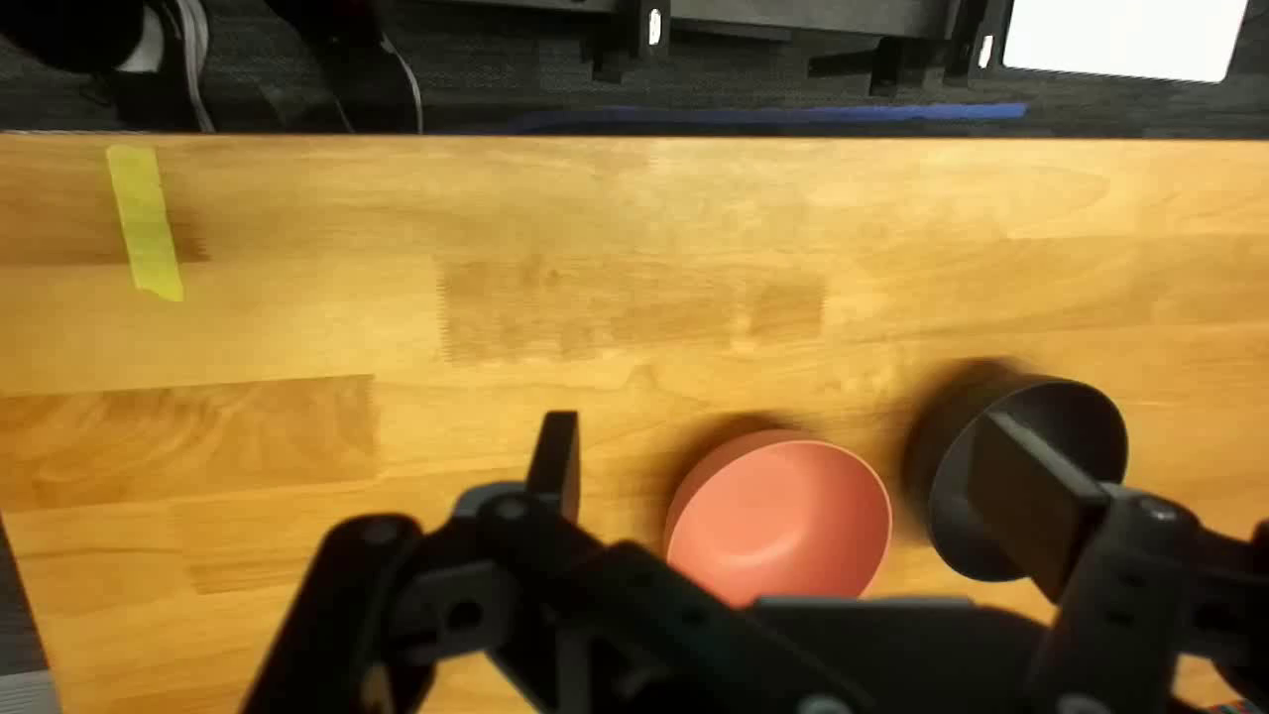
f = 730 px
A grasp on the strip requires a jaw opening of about 0.026 metres.
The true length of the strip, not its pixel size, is 0.087 metres.
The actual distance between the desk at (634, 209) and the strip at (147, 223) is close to 0.289 metres.
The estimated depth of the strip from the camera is 0.421 metres.
